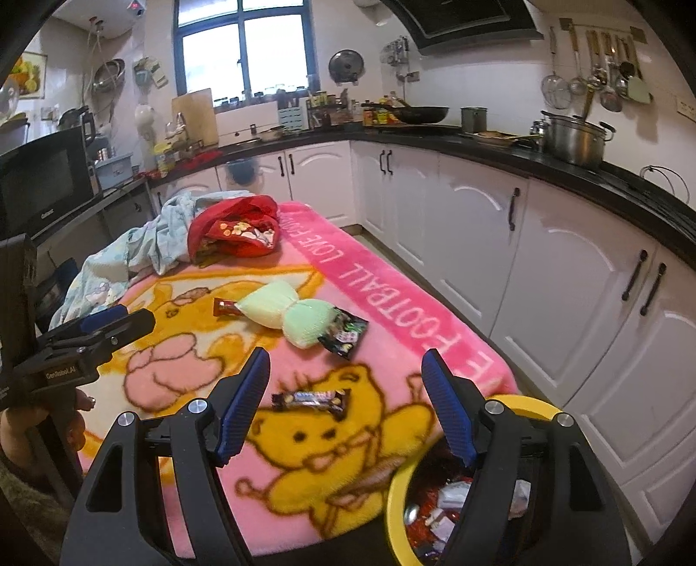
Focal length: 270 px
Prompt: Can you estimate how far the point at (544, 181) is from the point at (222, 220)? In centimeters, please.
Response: 75.2

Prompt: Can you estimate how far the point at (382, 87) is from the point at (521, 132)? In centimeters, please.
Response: 137.5

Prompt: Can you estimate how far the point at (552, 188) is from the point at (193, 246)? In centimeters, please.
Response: 85.4

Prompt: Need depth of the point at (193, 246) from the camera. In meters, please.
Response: 0.518

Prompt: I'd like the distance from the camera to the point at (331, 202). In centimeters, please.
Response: 165.7

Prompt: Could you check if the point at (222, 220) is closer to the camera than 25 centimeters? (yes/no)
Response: no

